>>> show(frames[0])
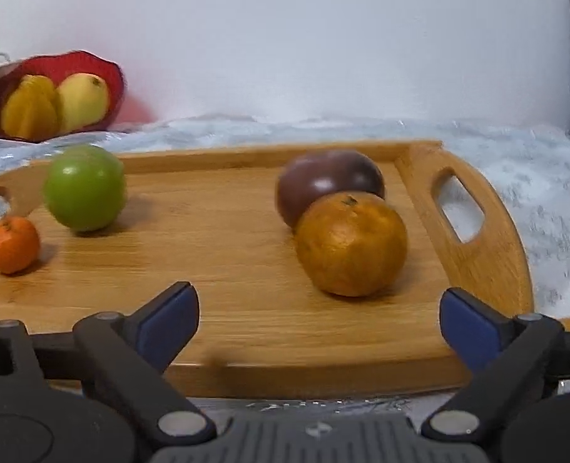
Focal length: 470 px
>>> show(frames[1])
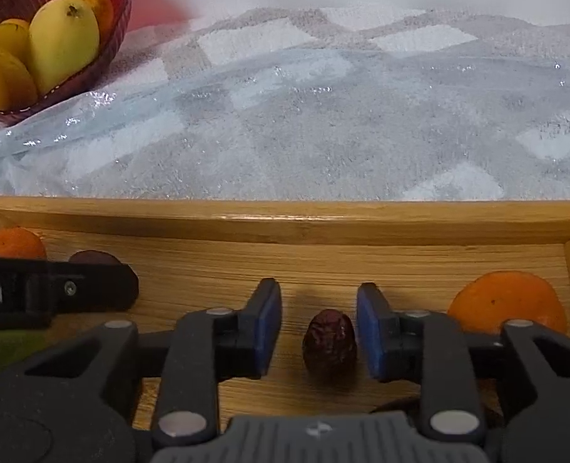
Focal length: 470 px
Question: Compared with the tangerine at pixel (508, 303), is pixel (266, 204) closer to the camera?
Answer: No.

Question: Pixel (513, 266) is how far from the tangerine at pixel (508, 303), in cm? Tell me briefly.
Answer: Approximately 5.1 cm.

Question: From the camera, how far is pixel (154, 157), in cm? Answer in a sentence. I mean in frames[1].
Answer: Pixel (154, 157) sits about 29.4 cm away.

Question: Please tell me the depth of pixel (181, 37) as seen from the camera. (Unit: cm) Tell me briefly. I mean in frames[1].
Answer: Close to 45.2 cm.

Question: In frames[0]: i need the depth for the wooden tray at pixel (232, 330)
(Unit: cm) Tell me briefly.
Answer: About 21.5 cm from the camera.

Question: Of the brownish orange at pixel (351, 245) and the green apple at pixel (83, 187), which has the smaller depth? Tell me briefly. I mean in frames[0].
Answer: Looks like the brownish orange.

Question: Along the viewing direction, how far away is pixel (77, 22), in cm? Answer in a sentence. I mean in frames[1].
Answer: Its depth is about 34.7 cm.

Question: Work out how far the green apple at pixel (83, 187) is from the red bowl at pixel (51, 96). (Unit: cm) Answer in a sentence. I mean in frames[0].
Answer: It comes to 33.6 cm.

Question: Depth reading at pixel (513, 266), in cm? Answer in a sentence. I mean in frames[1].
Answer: Pixel (513, 266) sits about 17.7 cm away.

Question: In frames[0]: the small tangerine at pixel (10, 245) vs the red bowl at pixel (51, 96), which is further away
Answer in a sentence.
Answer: That would be the red bowl.

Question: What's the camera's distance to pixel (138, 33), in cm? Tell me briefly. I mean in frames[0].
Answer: Around 68.6 cm.

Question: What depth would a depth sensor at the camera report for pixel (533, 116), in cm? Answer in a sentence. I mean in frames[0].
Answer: It's about 67.8 cm away.

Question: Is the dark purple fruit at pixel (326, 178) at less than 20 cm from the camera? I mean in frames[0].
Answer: No.

